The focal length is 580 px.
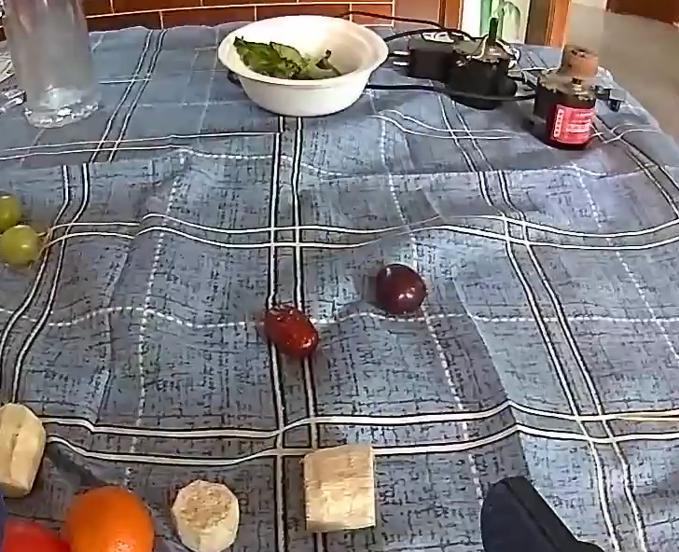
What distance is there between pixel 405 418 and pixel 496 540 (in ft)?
0.543

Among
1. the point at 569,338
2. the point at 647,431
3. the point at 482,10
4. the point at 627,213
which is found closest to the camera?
the point at 647,431

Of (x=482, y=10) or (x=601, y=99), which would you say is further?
(x=482, y=10)

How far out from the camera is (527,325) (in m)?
0.320

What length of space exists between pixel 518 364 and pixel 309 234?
0.154 metres

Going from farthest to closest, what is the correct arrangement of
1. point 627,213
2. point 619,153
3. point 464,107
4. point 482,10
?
point 482,10 > point 464,107 > point 619,153 > point 627,213

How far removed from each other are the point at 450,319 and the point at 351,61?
304 mm

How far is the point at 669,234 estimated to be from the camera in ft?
1.260

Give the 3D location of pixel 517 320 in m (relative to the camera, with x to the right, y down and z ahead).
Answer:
(0.104, 0.024, 0.322)

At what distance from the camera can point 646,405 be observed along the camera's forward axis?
0.906ft

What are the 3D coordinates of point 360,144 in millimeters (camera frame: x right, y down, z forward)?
(18, -103, 447)

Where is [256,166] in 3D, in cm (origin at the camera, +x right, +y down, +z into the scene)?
(-5.8, -7.9, 40.3)

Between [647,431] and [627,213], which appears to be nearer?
[647,431]

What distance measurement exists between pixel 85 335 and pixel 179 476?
0.107 meters

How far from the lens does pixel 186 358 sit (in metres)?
0.275

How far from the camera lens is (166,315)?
0.295 m

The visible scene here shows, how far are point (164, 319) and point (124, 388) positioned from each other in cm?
4.4

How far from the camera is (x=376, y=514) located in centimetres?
22.8

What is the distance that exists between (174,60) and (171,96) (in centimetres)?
10.5

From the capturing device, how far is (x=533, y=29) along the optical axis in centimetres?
126.3

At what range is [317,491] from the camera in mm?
203

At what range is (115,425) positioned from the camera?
0.824 feet

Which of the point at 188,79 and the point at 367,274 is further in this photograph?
the point at 188,79
